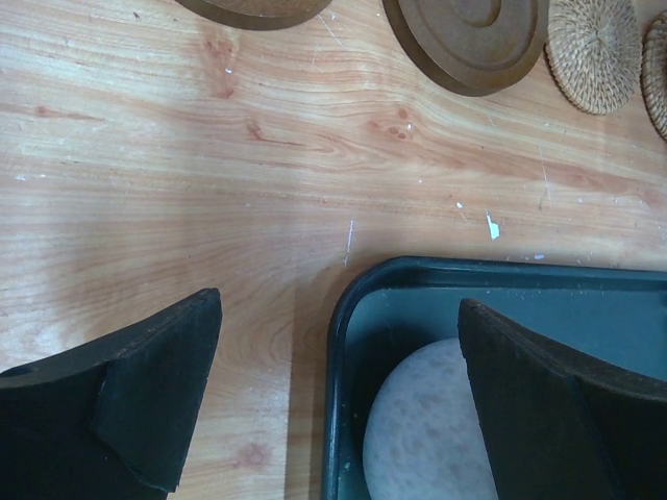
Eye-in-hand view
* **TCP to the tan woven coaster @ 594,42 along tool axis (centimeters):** 19.6
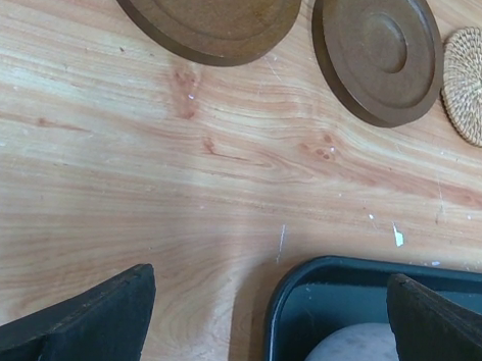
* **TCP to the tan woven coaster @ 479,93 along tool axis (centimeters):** 20.8
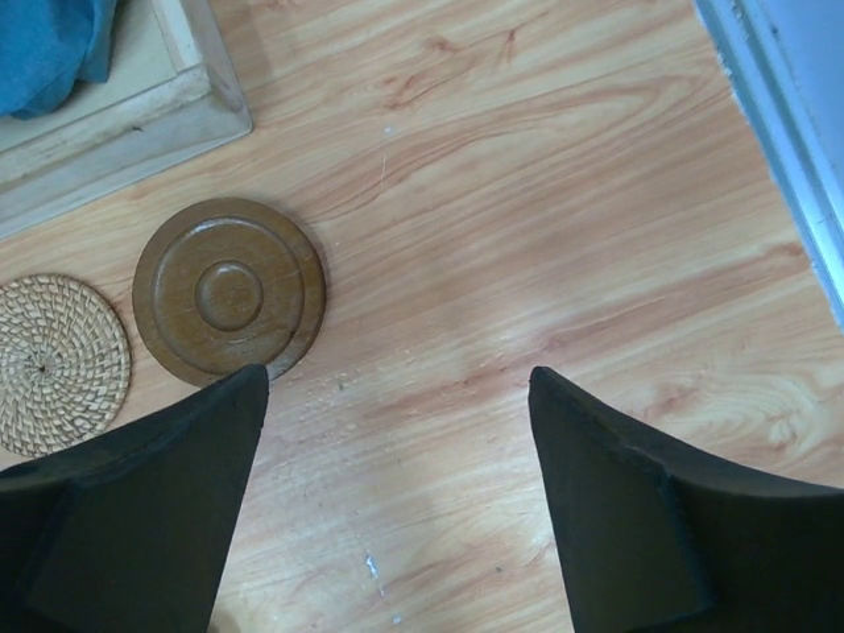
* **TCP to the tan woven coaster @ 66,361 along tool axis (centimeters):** 8.8
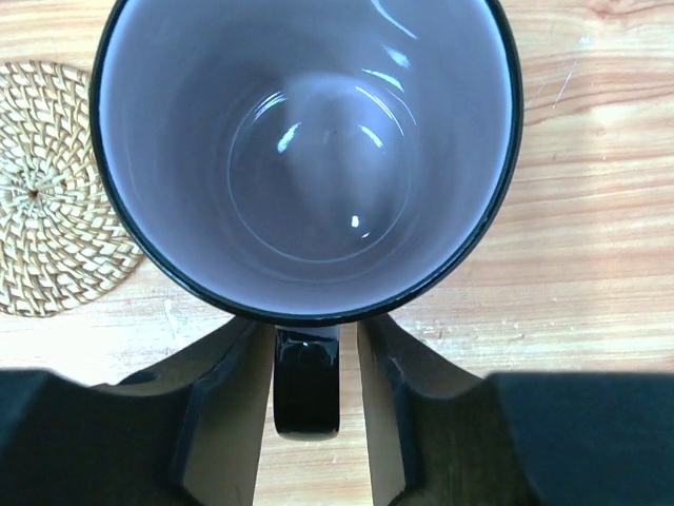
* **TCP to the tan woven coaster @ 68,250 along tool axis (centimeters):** 3.0
